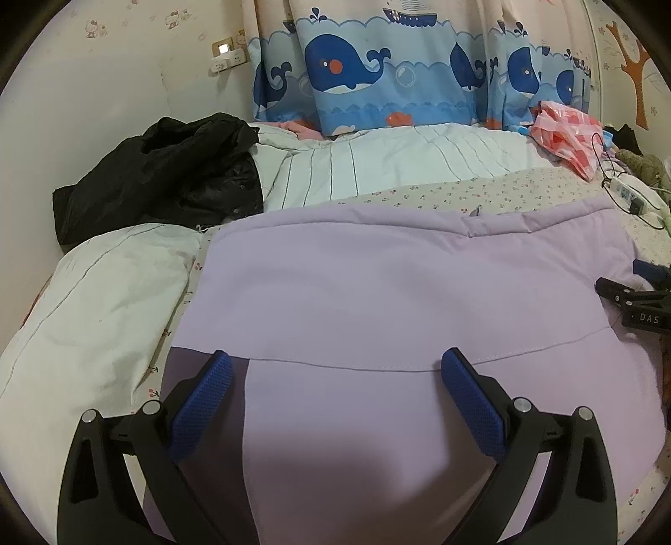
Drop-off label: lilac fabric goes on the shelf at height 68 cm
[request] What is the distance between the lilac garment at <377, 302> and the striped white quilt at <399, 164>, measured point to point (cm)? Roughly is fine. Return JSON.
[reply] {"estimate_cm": 51}
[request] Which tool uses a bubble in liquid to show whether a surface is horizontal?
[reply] A spirit level uses a bubble to show whether a surface is horizontal.
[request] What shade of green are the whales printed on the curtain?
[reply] They're blue, not green.
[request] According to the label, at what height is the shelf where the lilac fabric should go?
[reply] The shelf is at a height of 68 cm.
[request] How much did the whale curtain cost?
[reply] The photo gives no way to tell what the curtain cost.
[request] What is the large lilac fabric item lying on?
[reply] It is lying on the bed.
